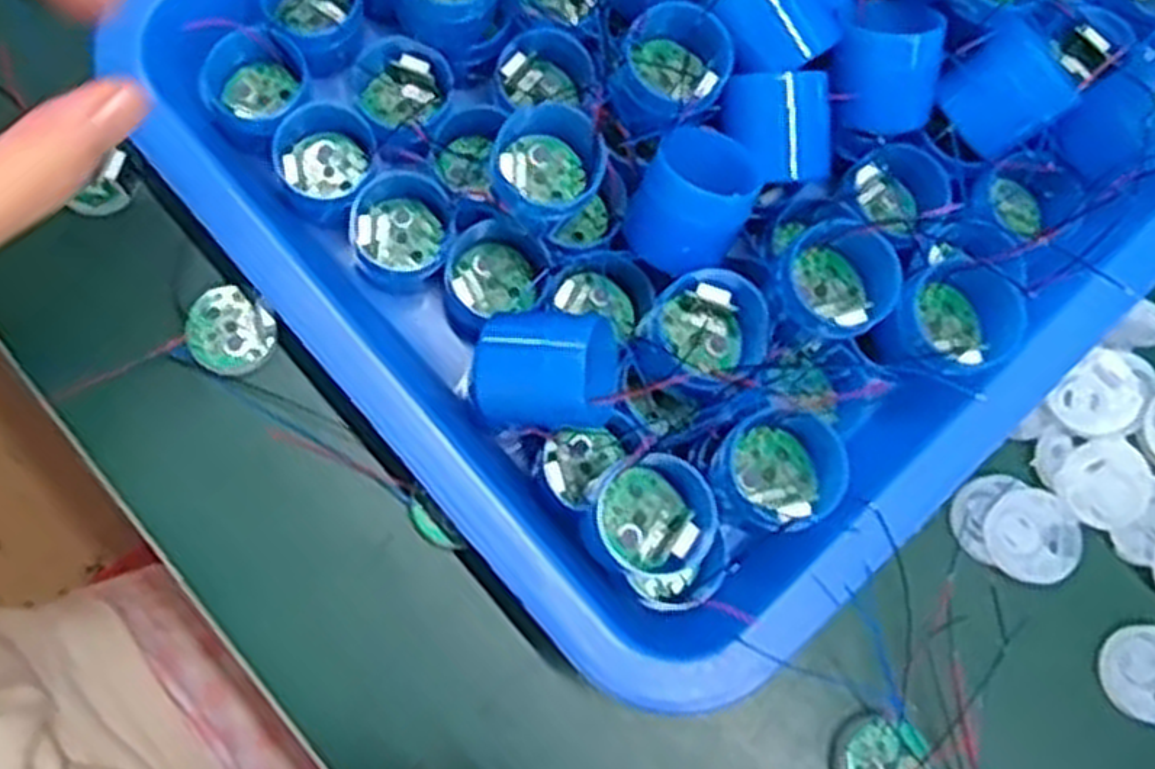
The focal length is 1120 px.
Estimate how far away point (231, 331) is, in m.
0.323
